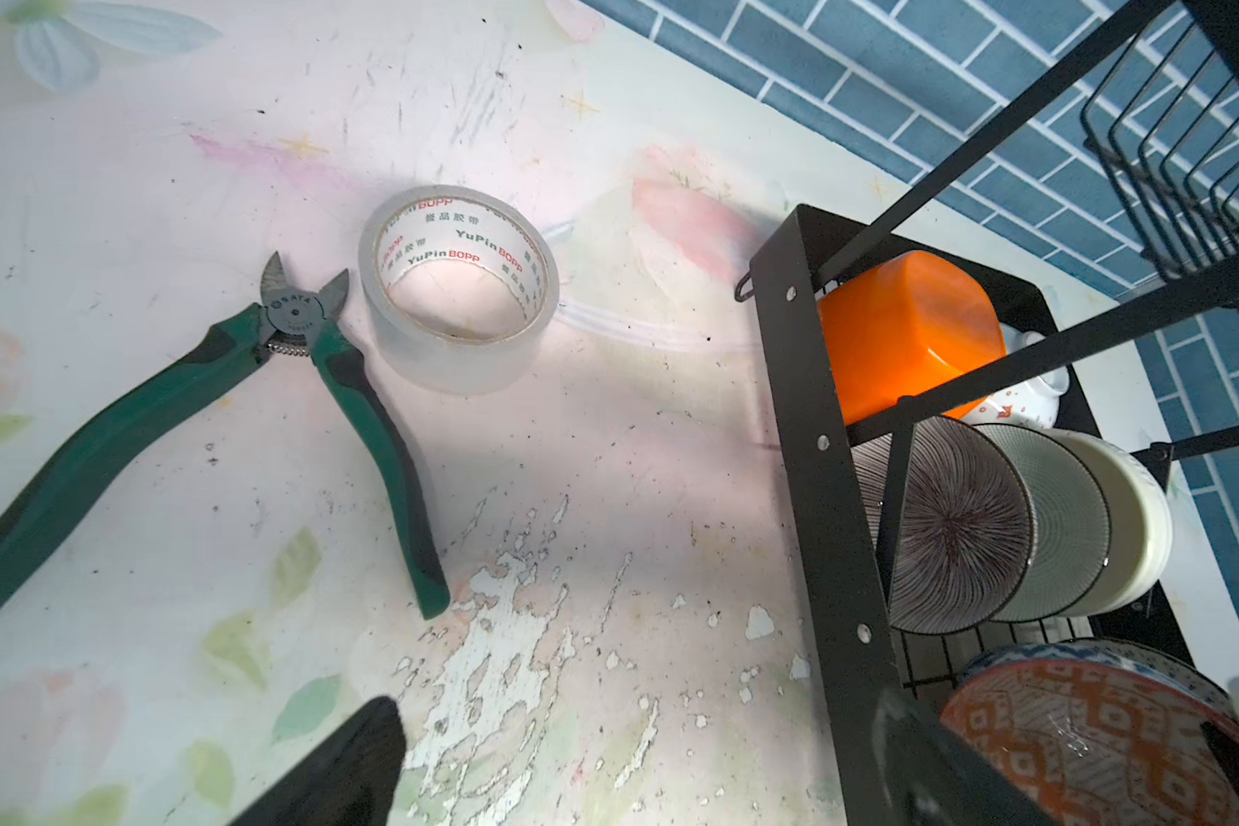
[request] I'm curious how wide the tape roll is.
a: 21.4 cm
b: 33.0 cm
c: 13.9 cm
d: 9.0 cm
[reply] d
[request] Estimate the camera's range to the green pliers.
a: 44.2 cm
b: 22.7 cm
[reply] b
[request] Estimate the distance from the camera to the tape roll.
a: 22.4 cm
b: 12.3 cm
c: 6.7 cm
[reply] a
